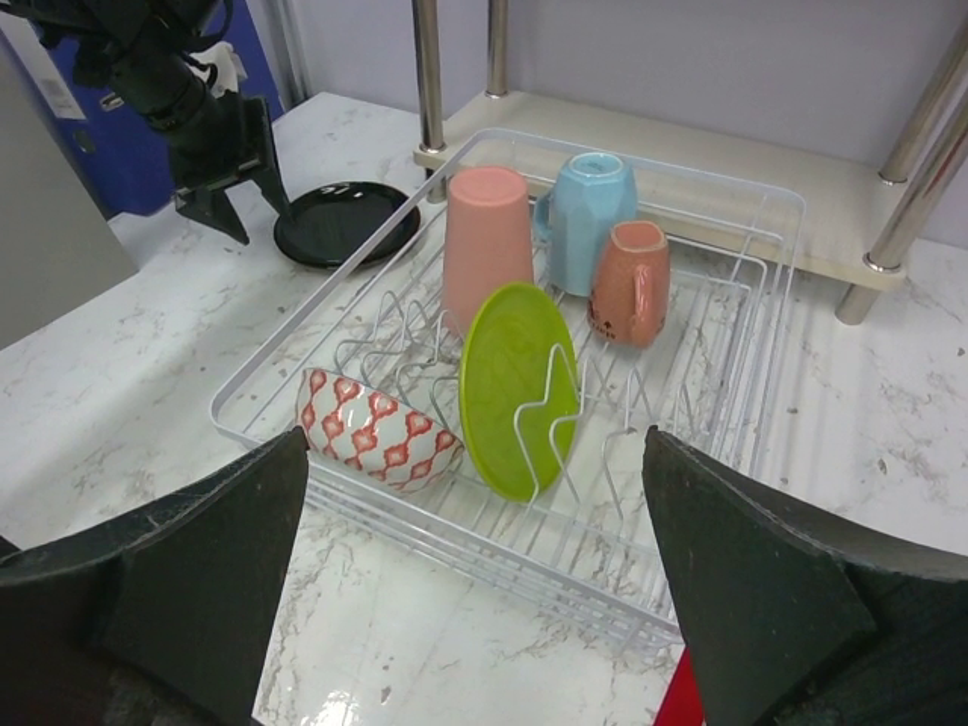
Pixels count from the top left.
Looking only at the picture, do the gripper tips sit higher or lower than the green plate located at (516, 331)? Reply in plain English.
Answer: The gripper tips are lower in the picture.
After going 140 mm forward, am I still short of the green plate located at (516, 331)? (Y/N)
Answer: Y.
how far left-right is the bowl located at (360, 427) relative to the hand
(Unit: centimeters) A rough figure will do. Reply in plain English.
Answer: Relative to the jaws, the side-to-side position of the bowl located at (360, 427) is 7 cm left.
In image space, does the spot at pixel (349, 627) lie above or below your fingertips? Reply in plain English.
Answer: The spot at pixel (349, 627) appears below the fingertips in the 2D image.
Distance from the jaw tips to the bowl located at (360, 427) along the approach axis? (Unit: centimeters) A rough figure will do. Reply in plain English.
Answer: The forward distance from the fingertips along the approach axis to the bowl located at (360, 427) is 11 cm.
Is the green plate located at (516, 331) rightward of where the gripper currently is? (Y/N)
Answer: Y.
